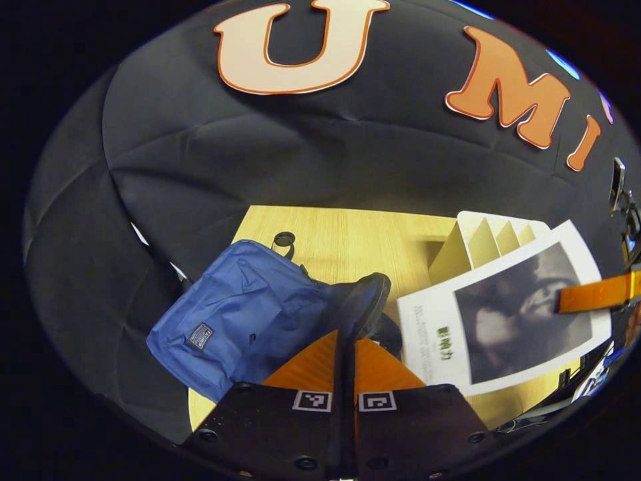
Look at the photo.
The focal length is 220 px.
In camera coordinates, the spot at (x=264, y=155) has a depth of 461 mm.
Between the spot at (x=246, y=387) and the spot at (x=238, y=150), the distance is 516 mm.
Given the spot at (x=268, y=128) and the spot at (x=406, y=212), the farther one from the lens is the spot at (x=406, y=212).
